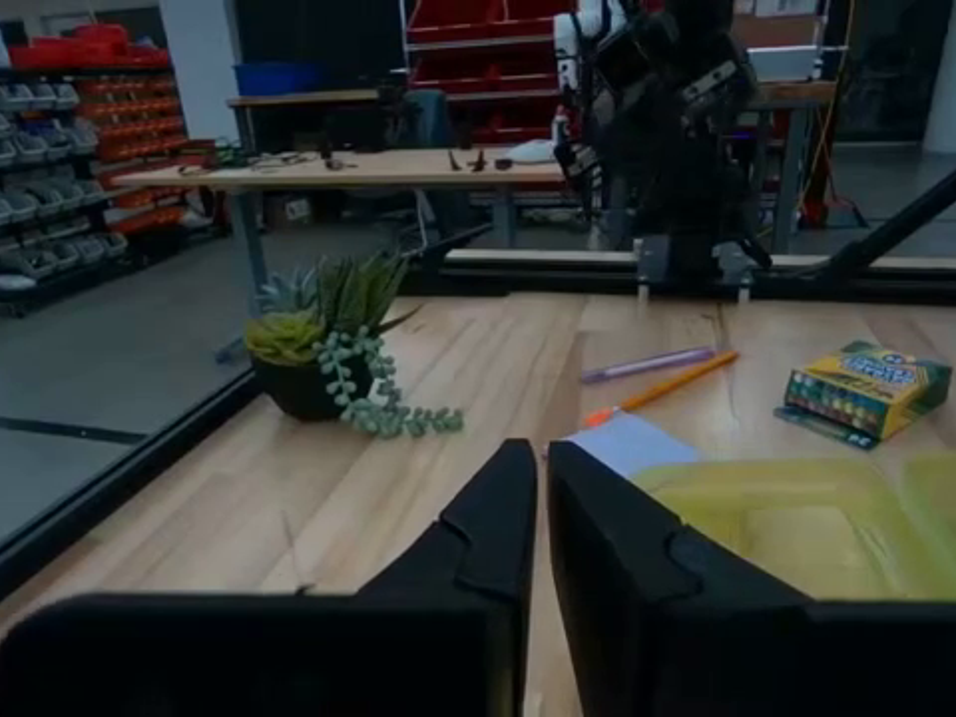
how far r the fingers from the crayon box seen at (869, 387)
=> approximately 42.4 centimetres
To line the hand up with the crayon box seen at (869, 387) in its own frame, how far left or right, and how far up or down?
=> right: 25.4 centimetres, down: 11.2 centimetres
